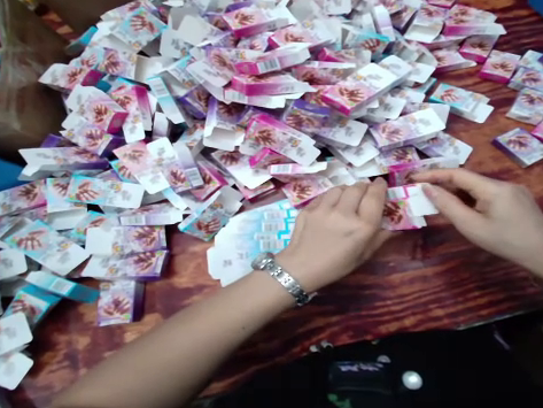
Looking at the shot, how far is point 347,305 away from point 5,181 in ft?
1.487

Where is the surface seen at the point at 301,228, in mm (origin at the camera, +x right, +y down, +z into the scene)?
(29, 28, 342)

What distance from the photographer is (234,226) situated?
1.466 feet

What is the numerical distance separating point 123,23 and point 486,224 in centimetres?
50.3

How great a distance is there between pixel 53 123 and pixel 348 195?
0.400 metres

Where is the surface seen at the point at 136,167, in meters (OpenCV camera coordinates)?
(-0.165, -0.062, 0.451)

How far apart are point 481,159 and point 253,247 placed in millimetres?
326

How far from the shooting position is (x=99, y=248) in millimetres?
444

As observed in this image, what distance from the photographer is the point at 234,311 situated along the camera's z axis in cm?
31.0

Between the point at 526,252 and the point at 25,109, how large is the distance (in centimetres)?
55.2

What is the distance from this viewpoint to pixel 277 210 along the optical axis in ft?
1.493

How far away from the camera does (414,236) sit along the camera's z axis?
1.412 feet

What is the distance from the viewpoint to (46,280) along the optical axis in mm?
435

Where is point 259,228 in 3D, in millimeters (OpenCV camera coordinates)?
(-13, 36, 440)

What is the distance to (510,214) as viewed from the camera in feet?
0.904

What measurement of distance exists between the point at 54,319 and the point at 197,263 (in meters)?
0.184

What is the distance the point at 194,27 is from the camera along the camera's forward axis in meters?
0.404

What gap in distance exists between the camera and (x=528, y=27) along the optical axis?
484 millimetres
